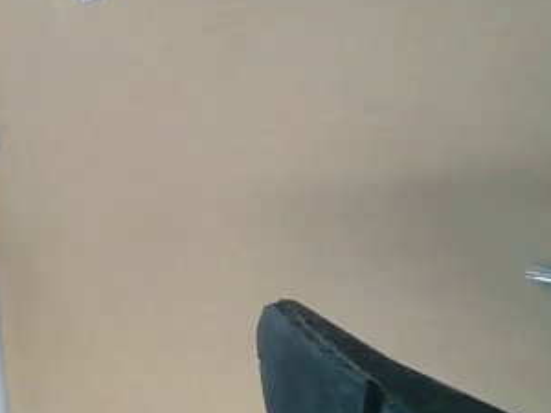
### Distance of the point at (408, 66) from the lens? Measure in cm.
about 24.4 cm

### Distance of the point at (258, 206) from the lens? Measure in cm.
about 29.3 cm

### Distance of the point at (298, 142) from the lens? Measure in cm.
about 27.5 cm

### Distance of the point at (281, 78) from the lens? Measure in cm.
about 27.4 cm

